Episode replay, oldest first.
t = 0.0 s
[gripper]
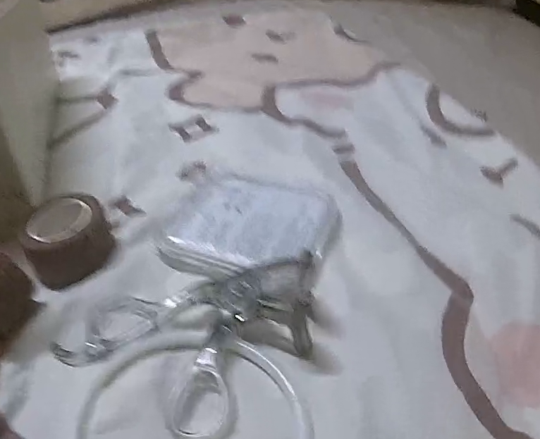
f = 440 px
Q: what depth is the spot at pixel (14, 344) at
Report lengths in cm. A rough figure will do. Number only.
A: 15
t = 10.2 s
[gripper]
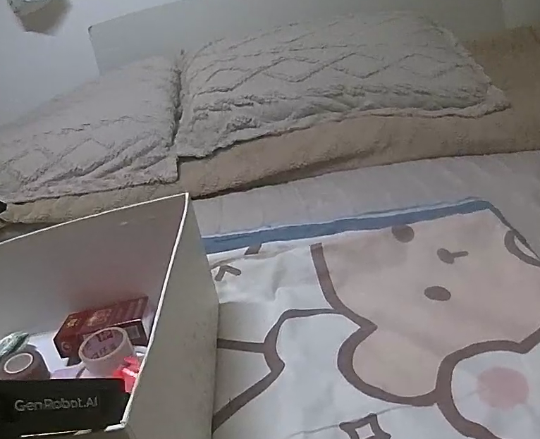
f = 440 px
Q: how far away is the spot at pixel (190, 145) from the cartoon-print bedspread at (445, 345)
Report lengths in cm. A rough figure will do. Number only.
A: 61
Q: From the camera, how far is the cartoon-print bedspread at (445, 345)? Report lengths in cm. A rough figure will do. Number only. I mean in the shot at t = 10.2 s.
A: 30
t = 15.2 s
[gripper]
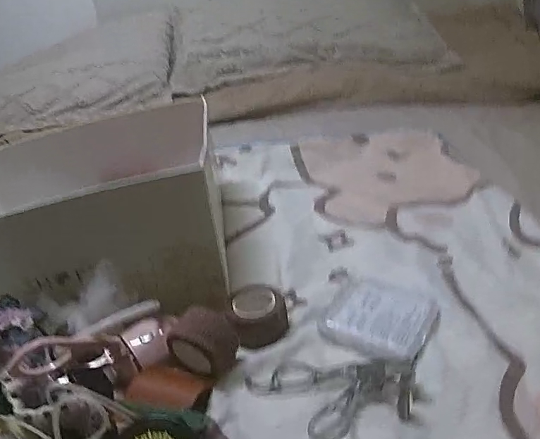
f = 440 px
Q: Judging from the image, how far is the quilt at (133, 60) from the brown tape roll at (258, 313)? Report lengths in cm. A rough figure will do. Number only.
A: 84
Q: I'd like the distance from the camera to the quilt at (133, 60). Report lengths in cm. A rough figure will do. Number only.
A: 93
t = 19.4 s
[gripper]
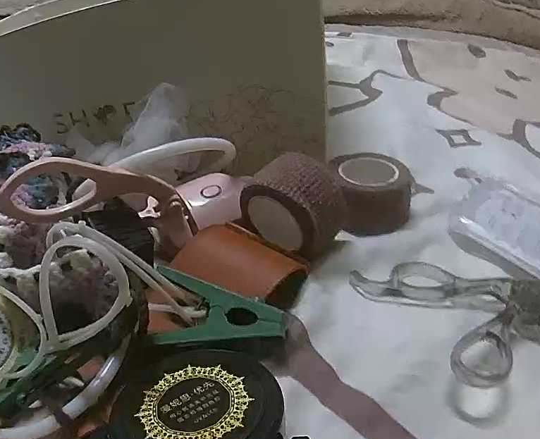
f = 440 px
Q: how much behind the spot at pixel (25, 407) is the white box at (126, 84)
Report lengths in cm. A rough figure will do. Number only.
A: 10
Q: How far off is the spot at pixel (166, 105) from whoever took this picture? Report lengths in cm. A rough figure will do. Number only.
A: 20
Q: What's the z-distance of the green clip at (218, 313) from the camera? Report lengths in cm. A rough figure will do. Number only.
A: 14
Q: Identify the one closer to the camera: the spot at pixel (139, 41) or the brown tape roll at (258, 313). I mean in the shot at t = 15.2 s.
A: brown tape roll at (258, 313)
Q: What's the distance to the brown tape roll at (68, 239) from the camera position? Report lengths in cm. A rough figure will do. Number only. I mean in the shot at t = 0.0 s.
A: 17
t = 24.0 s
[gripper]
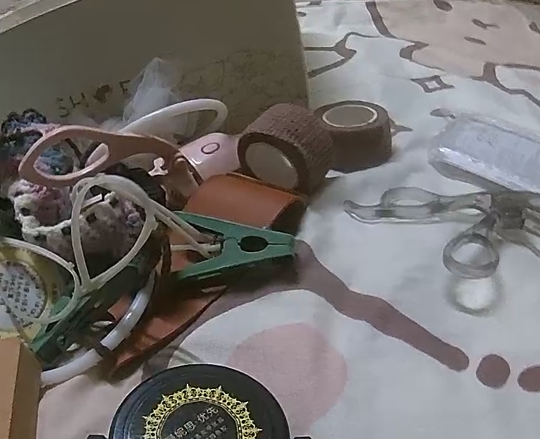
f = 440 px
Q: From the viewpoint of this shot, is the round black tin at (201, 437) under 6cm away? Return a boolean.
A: false
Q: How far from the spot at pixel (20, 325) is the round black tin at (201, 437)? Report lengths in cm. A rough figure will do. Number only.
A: 10
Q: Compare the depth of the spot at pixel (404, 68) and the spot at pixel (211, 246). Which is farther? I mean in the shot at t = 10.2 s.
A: spot at pixel (404, 68)
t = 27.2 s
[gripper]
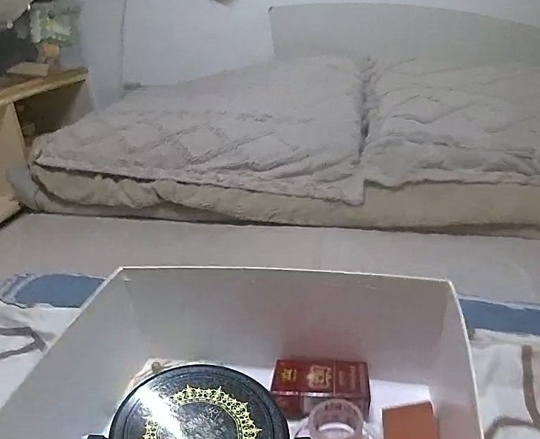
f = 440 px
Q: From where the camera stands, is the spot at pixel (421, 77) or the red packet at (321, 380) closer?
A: red packet at (321, 380)
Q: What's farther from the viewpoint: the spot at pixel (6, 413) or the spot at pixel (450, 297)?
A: spot at pixel (450, 297)
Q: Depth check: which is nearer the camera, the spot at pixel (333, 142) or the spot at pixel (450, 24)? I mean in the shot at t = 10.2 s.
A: spot at pixel (333, 142)
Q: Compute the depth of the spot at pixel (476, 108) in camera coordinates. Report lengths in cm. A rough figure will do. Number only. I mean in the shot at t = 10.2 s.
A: 79
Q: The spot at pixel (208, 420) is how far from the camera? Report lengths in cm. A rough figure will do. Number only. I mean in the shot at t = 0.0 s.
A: 13
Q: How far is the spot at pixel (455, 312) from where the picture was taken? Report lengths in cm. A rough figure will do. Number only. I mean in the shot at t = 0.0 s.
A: 17
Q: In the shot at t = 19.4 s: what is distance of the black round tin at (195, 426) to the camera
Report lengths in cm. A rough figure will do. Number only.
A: 10
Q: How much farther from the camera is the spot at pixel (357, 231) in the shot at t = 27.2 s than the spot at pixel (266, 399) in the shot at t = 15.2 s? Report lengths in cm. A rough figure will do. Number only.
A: 50
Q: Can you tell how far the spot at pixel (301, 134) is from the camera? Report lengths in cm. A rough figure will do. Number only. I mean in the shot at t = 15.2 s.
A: 77
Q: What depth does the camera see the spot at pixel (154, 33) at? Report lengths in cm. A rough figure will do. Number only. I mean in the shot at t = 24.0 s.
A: 22
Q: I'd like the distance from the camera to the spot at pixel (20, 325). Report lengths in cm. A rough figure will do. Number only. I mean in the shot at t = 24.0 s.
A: 15
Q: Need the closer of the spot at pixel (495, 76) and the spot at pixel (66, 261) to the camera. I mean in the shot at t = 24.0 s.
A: spot at pixel (66, 261)
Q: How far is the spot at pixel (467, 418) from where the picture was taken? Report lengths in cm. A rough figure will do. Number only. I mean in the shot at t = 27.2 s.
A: 23
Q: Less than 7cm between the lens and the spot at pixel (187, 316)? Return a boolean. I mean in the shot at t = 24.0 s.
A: false
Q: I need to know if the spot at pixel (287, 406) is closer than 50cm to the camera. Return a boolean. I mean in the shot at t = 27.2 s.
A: true
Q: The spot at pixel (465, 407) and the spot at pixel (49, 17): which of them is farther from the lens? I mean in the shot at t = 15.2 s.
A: spot at pixel (49, 17)
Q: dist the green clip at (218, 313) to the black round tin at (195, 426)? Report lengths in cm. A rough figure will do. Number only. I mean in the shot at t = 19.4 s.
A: 5
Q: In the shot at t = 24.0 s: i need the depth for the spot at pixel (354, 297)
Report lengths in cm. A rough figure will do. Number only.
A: 15
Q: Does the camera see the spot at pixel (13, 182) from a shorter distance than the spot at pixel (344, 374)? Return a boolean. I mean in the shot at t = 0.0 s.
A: false
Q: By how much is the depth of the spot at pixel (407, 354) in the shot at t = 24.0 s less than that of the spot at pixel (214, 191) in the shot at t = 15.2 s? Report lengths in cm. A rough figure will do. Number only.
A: 22
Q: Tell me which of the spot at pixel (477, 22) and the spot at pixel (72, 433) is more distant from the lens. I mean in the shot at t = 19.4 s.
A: spot at pixel (477, 22)
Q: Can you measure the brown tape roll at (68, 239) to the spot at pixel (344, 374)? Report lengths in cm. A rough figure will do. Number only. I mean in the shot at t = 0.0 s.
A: 12
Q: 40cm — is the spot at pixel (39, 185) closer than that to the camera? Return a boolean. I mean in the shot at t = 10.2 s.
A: false
